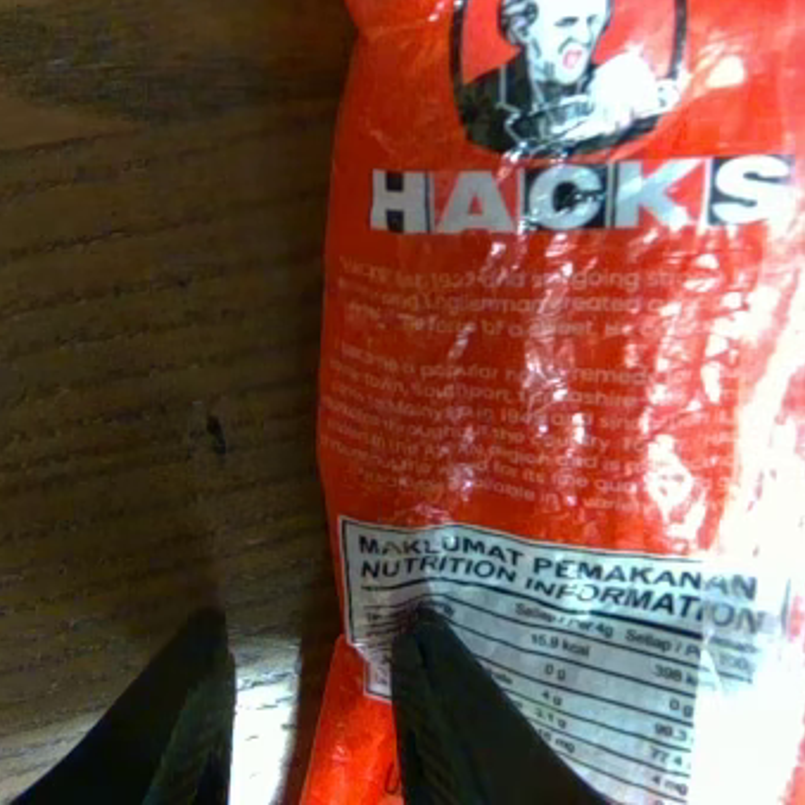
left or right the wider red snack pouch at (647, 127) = Right.
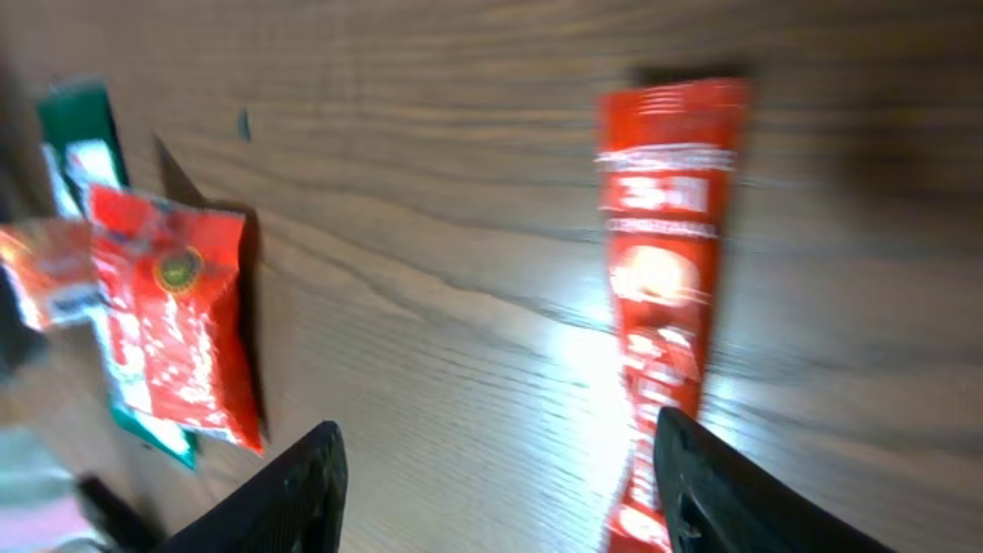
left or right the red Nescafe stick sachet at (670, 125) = Right.
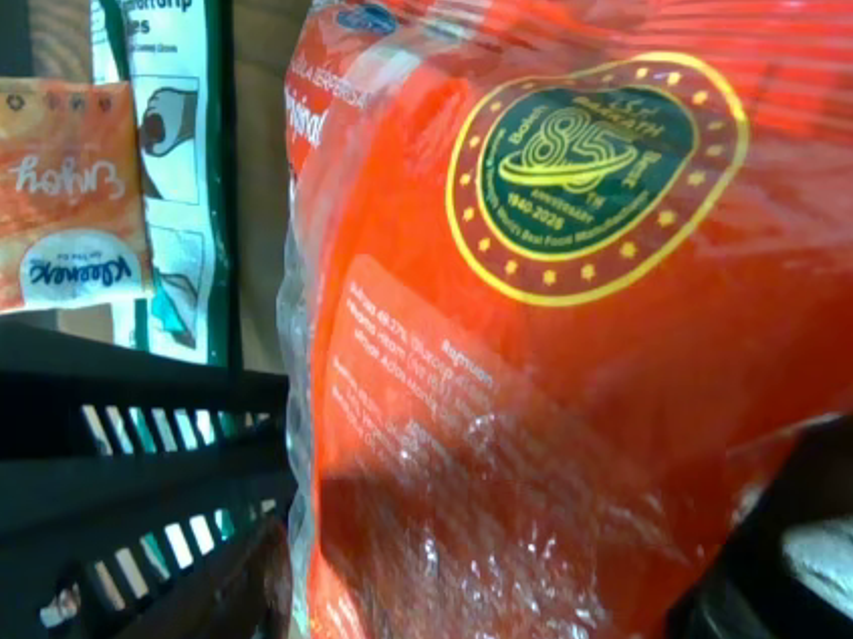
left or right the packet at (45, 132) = Left.
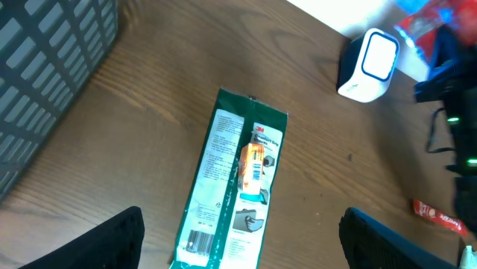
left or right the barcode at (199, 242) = Left.
